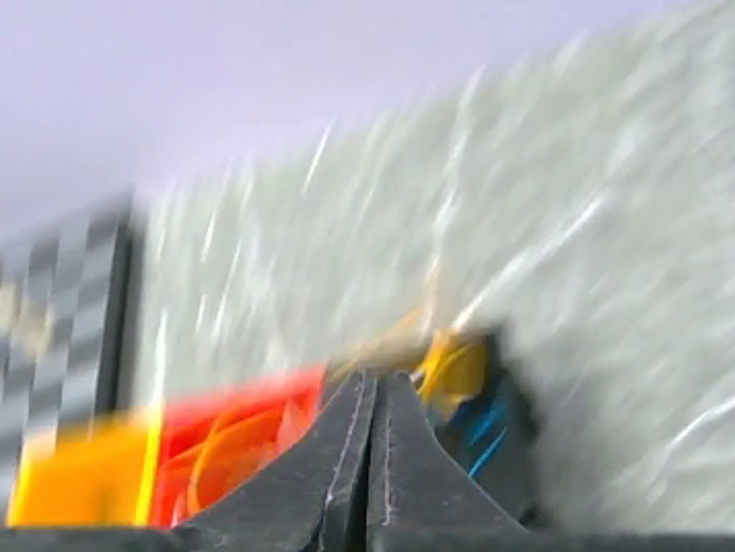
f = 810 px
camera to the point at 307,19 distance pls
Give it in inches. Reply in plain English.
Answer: The camera sees the point at 307,19 at a depth of 27.8 in.
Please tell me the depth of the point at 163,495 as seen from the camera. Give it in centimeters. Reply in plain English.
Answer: The depth of the point at 163,495 is 51.3 cm.
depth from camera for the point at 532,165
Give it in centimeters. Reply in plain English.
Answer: The point at 532,165 has a depth from the camera of 64.4 cm.
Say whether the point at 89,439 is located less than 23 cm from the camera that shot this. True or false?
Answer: False.
